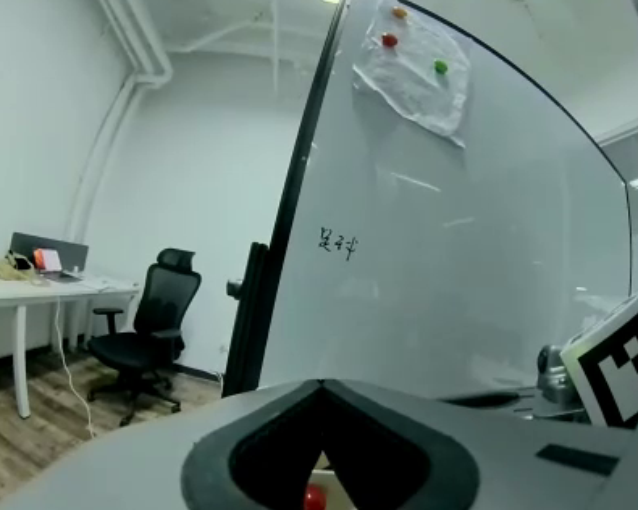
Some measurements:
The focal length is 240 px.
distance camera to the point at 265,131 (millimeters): 2217
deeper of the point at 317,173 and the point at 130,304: point at 130,304
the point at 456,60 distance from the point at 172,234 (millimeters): 2324
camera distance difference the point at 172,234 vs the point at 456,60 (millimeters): 1676
